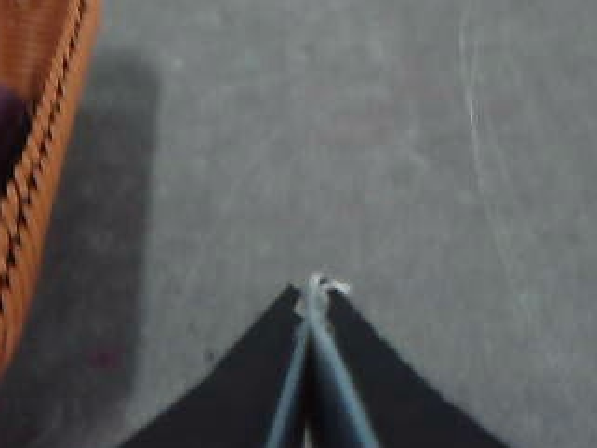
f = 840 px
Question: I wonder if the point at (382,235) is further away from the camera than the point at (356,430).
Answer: yes

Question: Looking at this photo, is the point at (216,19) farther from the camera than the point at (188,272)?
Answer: yes

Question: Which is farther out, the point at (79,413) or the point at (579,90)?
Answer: the point at (579,90)

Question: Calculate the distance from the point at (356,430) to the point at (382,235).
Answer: around 10.4 inches

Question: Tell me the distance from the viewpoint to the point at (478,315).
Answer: around 12.4 inches

